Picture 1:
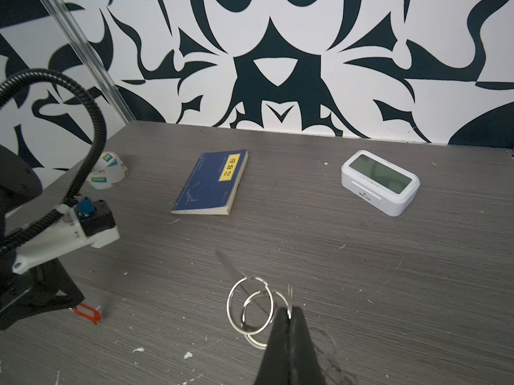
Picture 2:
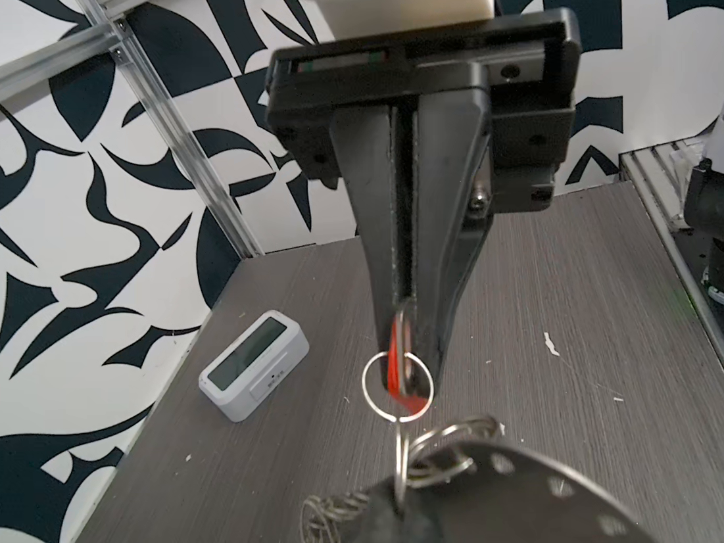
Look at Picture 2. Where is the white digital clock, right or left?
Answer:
left
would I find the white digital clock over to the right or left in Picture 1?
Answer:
right
